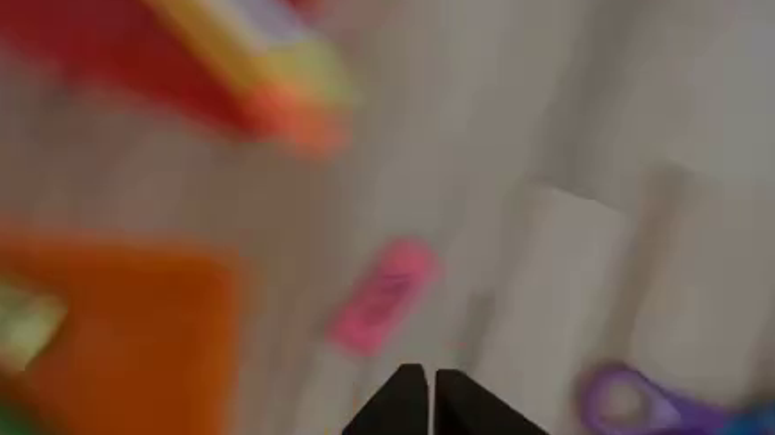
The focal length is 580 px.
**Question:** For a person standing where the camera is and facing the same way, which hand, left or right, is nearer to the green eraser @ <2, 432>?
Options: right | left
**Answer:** left

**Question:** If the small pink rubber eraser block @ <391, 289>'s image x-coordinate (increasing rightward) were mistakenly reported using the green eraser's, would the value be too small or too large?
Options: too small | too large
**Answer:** too small

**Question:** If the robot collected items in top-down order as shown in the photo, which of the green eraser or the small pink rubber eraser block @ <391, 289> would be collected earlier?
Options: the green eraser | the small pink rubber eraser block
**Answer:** the small pink rubber eraser block

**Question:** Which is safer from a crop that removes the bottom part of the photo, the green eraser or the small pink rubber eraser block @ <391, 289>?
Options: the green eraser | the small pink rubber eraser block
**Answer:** the small pink rubber eraser block

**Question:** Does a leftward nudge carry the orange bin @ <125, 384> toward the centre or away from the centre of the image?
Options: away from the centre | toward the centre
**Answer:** away from the centre

